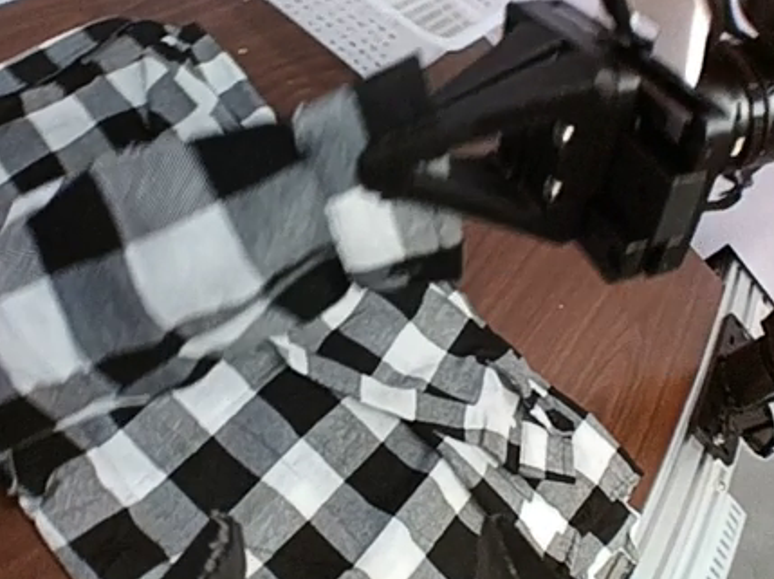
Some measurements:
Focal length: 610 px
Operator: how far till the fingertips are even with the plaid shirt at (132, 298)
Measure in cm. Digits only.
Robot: 10.3
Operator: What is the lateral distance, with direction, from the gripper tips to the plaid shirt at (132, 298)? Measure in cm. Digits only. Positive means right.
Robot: -7.6
